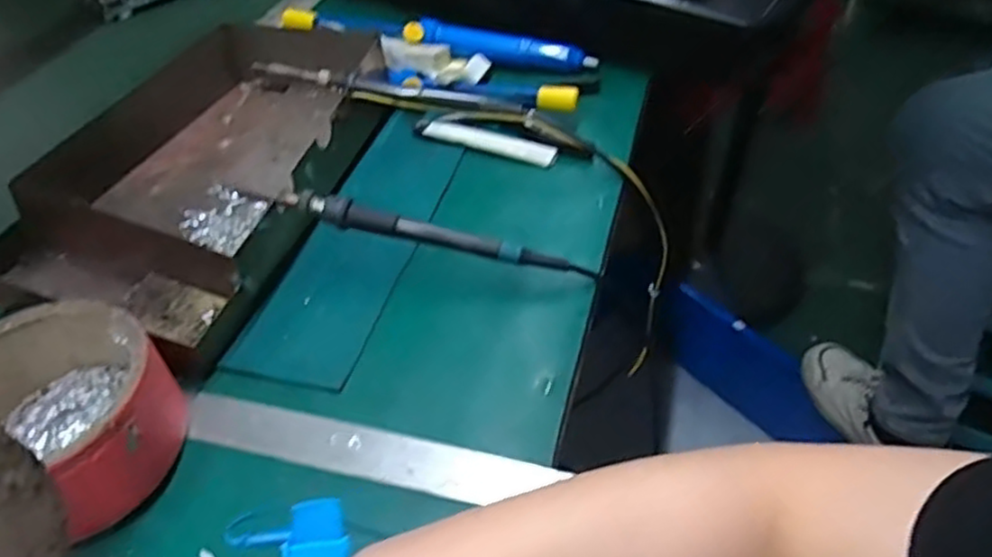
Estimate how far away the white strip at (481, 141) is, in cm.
60.8
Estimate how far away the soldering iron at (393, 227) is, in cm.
48.2
